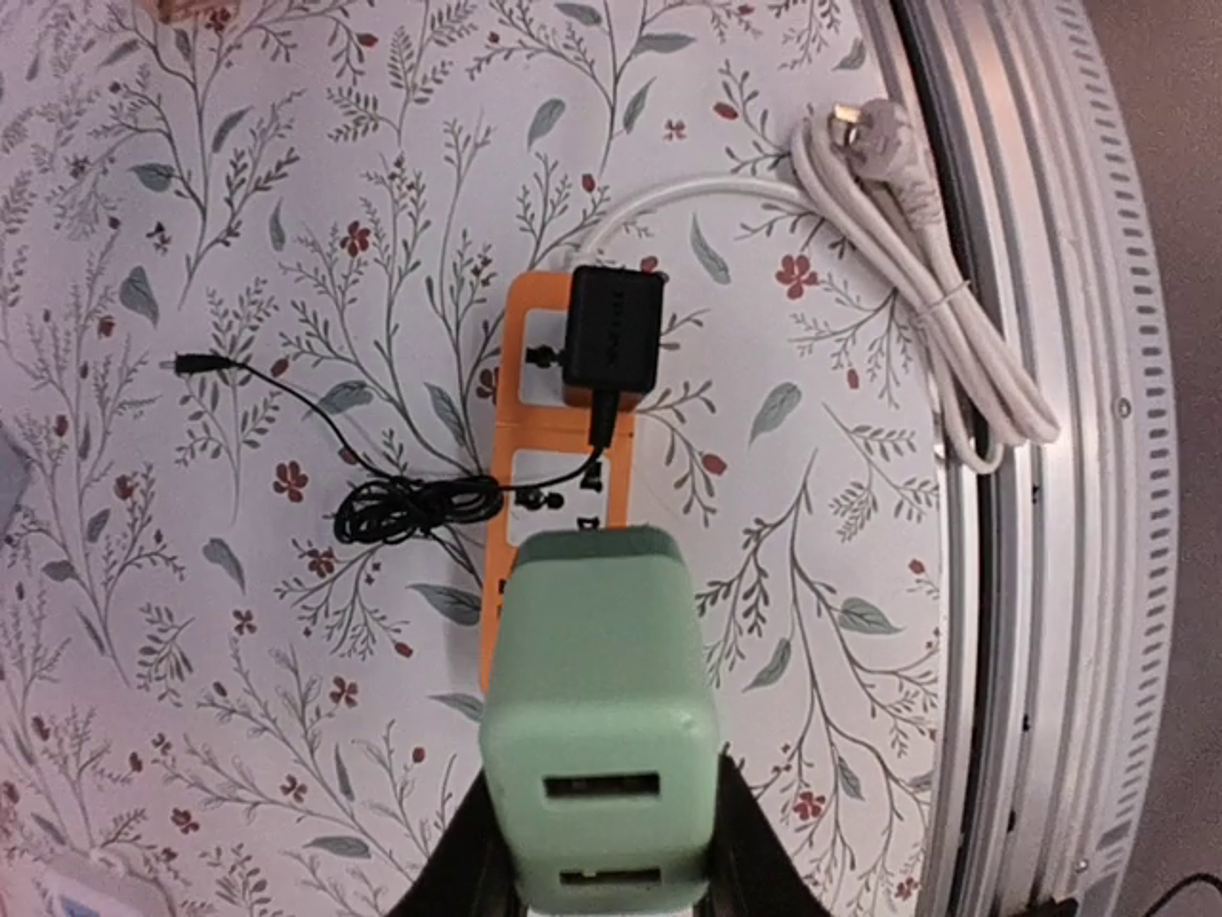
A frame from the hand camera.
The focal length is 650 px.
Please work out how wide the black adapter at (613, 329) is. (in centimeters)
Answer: roughly 2.5 cm
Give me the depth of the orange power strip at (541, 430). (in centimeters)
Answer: Maybe 22.4 cm.
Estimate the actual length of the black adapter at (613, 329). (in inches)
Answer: 2.0 in.
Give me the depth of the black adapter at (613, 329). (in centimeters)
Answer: Around 17.5 cm.
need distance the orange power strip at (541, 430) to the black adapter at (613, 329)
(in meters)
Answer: Around 0.060 m, point to point.
